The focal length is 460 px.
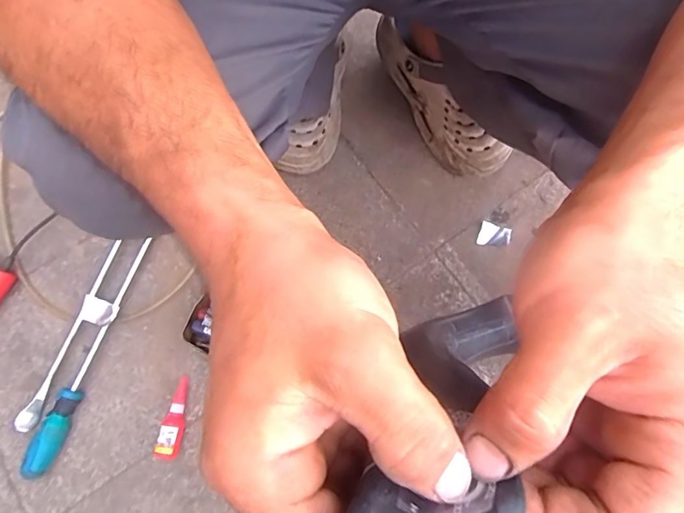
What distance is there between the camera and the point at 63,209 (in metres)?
0.30

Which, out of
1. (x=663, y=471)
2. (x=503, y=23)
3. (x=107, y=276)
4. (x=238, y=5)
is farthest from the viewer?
(x=107, y=276)

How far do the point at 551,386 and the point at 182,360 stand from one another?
542 millimetres

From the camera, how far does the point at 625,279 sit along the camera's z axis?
5.64 inches

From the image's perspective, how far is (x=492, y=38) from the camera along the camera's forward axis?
1.279 feet

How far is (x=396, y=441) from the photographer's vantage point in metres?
0.13

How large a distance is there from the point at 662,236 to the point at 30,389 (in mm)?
683

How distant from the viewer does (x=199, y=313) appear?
57.1cm

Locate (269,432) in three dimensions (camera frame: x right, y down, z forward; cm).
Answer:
(-2.2, 5.3, 13.8)

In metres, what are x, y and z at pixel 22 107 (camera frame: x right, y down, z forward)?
(-0.206, -0.096, 0.294)

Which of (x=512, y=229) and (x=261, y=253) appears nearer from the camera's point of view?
(x=261, y=253)

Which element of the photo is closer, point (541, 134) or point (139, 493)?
point (541, 134)

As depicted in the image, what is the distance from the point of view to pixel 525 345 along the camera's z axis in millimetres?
149

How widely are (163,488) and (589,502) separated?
0.54 meters

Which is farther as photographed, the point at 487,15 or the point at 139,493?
the point at 139,493

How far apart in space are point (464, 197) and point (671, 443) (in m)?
0.55

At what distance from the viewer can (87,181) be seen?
0.930 feet

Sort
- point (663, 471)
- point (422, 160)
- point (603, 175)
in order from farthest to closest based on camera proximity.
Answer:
point (422, 160), point (603, 175), point (663, 471)

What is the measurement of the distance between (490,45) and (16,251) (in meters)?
0.63

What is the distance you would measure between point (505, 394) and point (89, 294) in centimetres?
59.7

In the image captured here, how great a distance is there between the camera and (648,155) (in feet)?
0.56

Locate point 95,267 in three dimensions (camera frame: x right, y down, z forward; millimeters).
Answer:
(-336, 15, 624)

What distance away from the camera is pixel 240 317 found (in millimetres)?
148
